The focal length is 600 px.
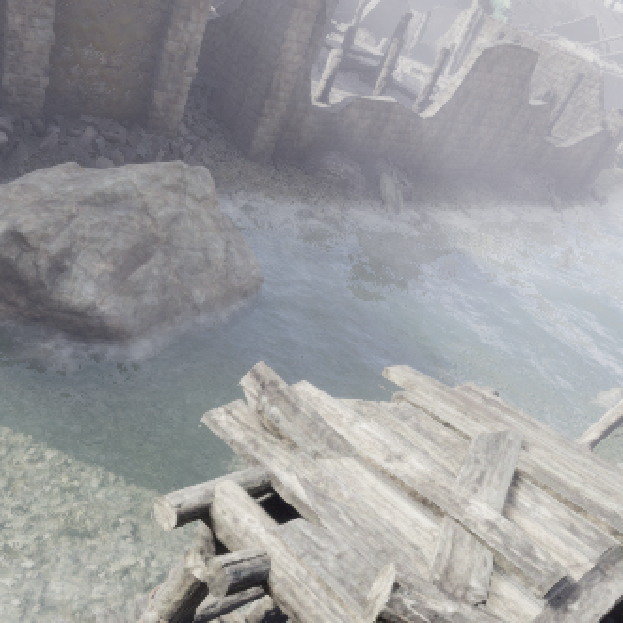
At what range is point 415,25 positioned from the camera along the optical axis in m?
55.2

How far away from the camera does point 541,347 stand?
82.7ft

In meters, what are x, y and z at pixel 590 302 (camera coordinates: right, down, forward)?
(13.30, -0.19, 31.79)

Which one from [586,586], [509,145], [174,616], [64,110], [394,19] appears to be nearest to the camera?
[586,586]

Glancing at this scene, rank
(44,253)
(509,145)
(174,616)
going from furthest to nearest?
(509,145)
(44,253)
(174,616)

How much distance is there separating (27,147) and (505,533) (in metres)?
18.7

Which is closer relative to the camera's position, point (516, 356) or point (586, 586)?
point (586, 586)

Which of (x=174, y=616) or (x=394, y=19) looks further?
(x=394, y=19)

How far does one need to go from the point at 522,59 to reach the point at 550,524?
106 feet

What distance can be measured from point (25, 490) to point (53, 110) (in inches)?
565

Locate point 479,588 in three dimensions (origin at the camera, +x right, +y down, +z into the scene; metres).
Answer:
(1.29, 2.18, 4.70)

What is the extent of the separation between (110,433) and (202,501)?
8028mm

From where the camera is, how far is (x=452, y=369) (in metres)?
20.8

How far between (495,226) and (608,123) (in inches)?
624

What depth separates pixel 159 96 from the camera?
2148cm

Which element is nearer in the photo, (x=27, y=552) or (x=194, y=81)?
(x=27, y=552)

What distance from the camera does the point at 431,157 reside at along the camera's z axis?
34157 millimetres

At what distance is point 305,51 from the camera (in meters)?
25.1

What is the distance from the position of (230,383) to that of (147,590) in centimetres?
660

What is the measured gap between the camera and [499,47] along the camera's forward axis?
32.2 metres

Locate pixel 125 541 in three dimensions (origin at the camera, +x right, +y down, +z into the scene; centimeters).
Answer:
(-336, 414, 1009)

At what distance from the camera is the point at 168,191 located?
15.9 m

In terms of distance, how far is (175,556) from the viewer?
10.3 metres
